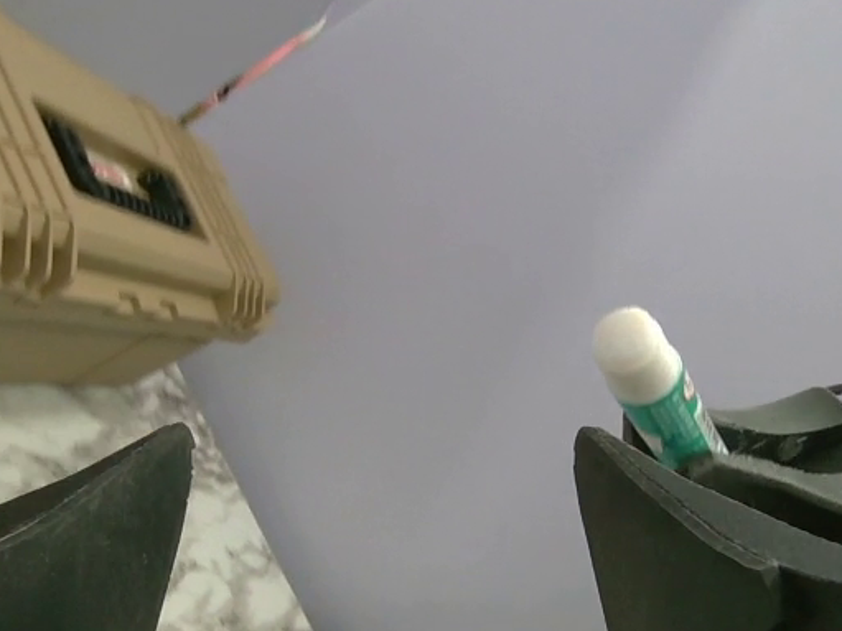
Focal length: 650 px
Does the green glue stick at (x=646, y=376) appear on the right-hand side relative to the gripper? (Y/N)

Y.

What is the depth gap between the gripper fingertips and the green glue stick at (x=646, y=376), along the approach direction only, in cm? Digits only.

2.1

